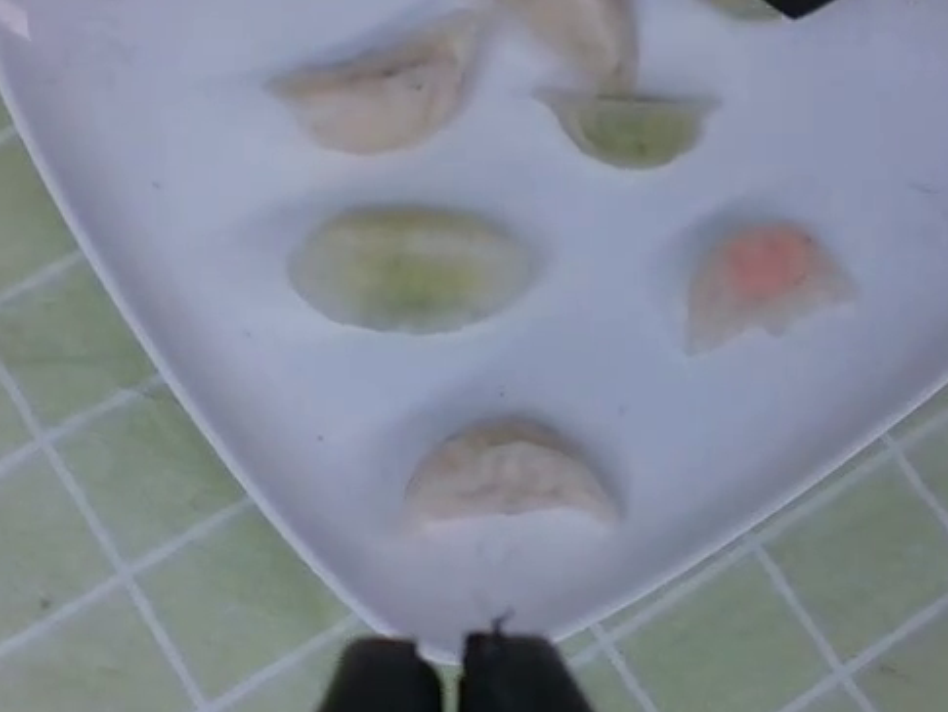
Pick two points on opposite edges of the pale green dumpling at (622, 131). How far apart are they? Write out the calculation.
Actual size ≈ 3.7 cm
Opposite edges: (563, 127), (698, 137)
Size in the image = sqrt((698 - 563)^2 + (137 - 127)^2) = 135 px
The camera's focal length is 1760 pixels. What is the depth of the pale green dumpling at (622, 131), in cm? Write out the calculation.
Distance from the camera = focal length * actual size / size in the image = 1760 * 3.7 / 135 = 48.2 cm
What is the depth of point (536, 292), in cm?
46.6
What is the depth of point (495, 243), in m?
0.466
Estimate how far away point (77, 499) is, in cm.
44.3
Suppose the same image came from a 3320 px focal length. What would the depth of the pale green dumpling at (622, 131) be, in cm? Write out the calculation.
Distance from the camera = focal length * actual size / size in the image = 3320 * 3.7 / 135 = 91.0 cm
